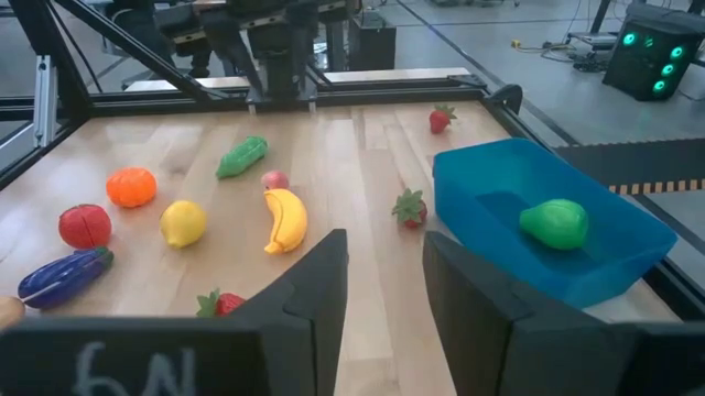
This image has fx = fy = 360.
[INFO] the strawberry located at x=410, y=209 lateral offset from jaws: Right: 52 mm
[INFO] the blue tupperware located at x=498, y=177 distance along gripper axis: 315 mm
[INFO] the pink ball located at x=275, y=180 left-right offset: Left: 102 mm
[INFO] end effector to the strawberry located at x=410, y=209 axial: 258 mm
